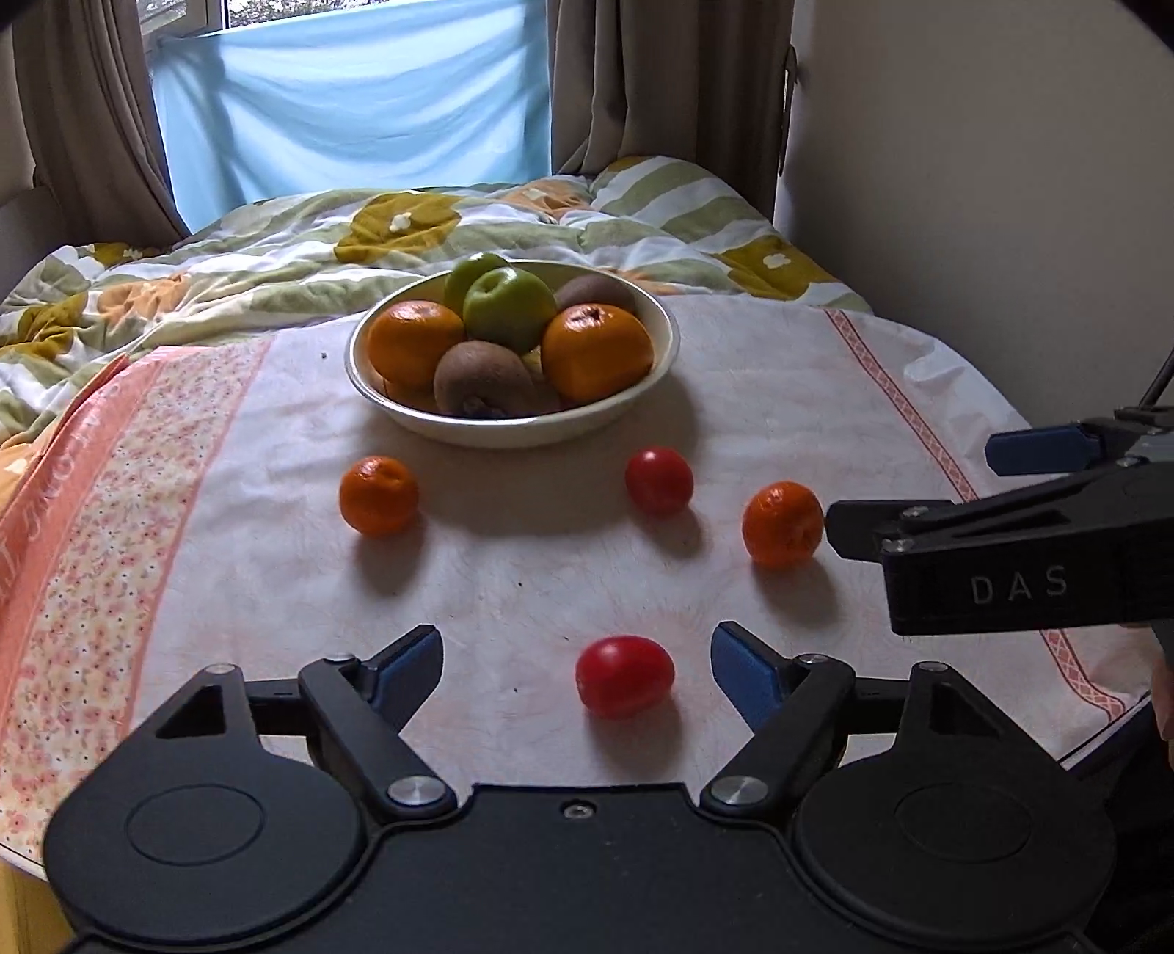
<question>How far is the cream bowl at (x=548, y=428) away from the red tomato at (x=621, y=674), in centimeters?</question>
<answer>about 12.2 centimeters</answer>
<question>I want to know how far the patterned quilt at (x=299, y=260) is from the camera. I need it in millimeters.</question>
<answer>about 861 millimeters</answer>
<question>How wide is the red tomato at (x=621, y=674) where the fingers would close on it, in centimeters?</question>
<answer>about 3.5 centimeters</answer>
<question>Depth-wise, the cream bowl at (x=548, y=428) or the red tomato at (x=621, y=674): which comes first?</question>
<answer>the red tomato</answer>
